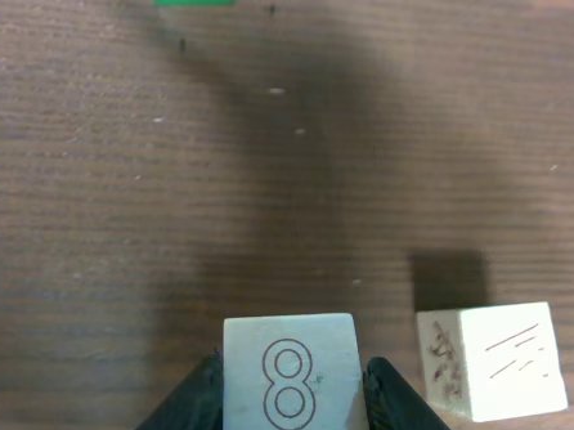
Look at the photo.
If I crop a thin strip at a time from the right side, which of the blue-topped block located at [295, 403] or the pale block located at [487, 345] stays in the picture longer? the blue-topped block
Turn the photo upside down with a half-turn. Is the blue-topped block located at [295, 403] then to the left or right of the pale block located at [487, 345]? right
